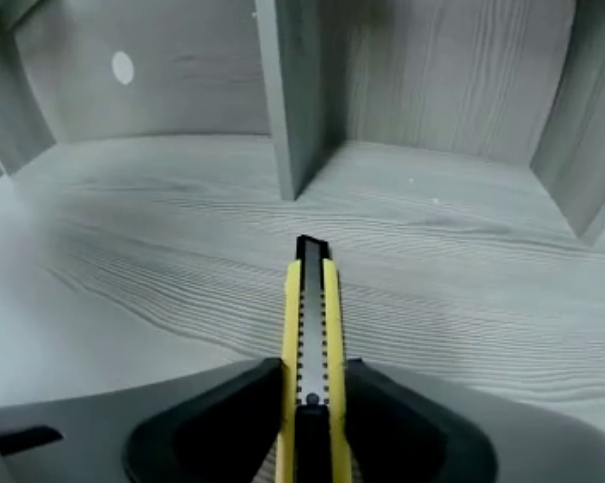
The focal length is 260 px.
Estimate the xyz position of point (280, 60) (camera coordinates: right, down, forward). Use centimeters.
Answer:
(-1.4, -10.7, 13.4)

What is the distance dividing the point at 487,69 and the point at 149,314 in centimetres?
34.6

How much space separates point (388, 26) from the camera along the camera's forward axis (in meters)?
0.190

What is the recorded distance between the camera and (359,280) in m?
0.148

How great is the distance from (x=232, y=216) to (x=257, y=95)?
0.564ft

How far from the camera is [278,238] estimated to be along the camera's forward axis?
0.591 feet

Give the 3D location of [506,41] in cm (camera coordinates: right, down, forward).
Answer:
(18.9, -18.5, 16.2)

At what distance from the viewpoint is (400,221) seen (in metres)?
0.180

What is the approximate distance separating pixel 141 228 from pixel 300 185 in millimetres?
142

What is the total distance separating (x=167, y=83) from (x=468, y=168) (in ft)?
1.269

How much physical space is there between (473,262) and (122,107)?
1.647 ft

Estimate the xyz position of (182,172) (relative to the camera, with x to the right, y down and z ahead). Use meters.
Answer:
(-0.133, -0.076, 0.267)

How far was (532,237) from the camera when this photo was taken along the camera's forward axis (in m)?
0.156

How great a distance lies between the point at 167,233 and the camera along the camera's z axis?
7.72 inches

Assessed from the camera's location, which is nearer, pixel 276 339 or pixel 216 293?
pixel 276 339

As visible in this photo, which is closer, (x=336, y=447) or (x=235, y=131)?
(x=336, y=447)

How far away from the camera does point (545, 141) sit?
19.7 centimetres

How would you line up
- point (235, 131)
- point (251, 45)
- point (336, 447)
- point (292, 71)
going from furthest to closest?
point (235, 131)
point (251, 45)
point (292, 71)
point (336, 447)

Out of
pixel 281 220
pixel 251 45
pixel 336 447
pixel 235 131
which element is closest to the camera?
pixel 336 447

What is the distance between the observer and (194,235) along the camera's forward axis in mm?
192

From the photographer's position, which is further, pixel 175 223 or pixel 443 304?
pixel 175 223

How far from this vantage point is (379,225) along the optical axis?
0.180 meters

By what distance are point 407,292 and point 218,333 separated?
0.107m
